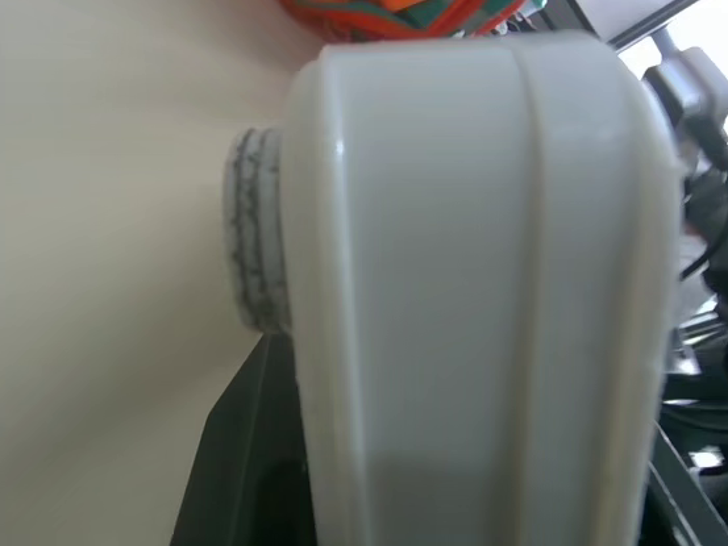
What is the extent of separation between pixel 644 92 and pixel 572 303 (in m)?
0.02

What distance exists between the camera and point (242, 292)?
6.0 cm

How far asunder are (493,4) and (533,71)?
0.30m

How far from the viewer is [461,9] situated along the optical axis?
12.57 inches

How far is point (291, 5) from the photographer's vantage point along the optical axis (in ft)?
1.15

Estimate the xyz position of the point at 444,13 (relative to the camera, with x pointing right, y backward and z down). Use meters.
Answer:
(0.050, -0.323, -0.163)

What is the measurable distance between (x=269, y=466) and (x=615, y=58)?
6.1 cm

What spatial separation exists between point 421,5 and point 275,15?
9.9 cm

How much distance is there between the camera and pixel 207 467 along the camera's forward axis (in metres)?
0.06

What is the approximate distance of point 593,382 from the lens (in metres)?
0.06

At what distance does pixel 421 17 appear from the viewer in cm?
32.8

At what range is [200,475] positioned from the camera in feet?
0.20

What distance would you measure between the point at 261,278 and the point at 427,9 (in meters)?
0.32

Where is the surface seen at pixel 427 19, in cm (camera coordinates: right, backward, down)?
(4.0, -32.7, -16.2)

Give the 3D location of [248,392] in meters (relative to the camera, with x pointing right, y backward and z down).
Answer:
(-0.016, -0.070, 0.016)

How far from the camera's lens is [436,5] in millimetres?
320

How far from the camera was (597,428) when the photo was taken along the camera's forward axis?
0.06 metres
